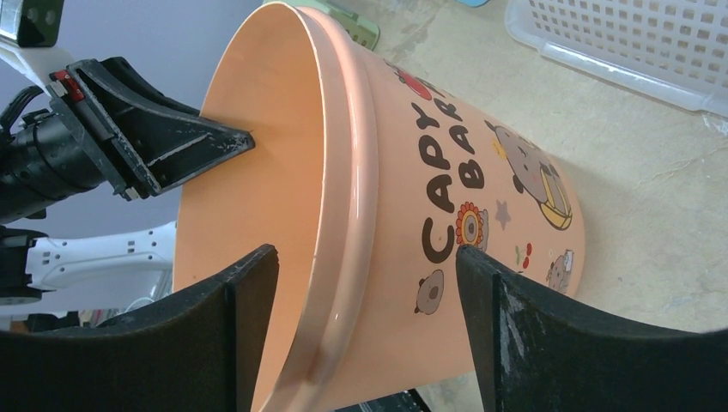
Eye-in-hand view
From the wrist camera view, how far is the bucket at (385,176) from the fingertips (m)?
Roughly 0.033 m
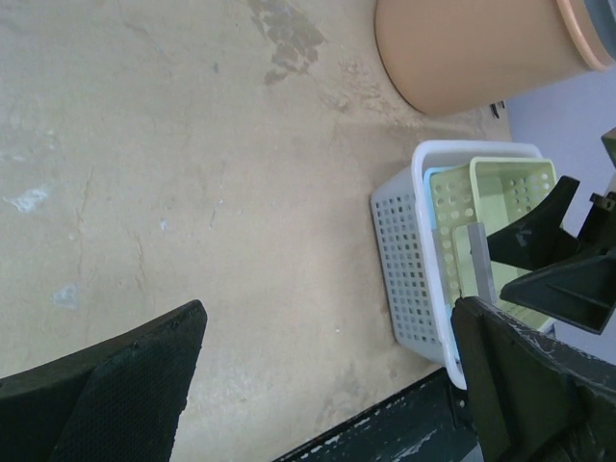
From the wrist camera view, how far is the bucket at (472,52) from the fingertips (m)?
Roughly 0.429 m
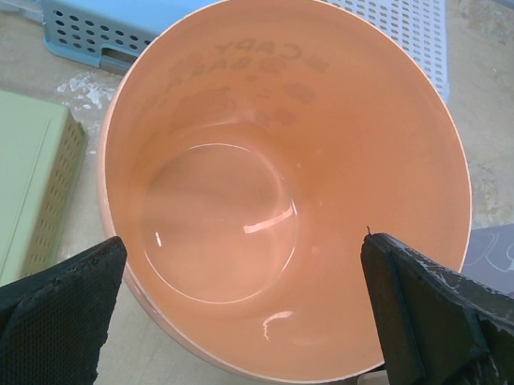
From the wrist camera view, how far is the bucket at (280,144) from the fingertips (m)?
Roughly 0.321 m
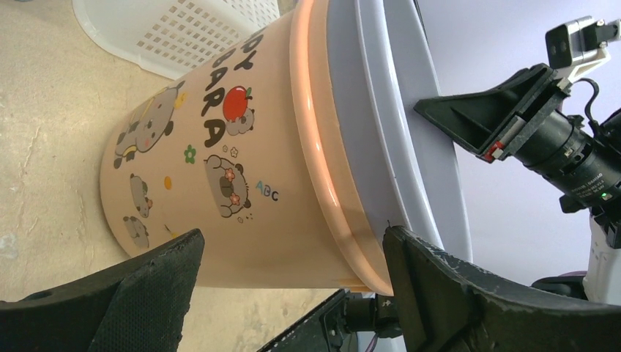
From the wrist camera view, how far is the bucket at (236,160) from the fingertips (m)?
Roughly 0.055 m
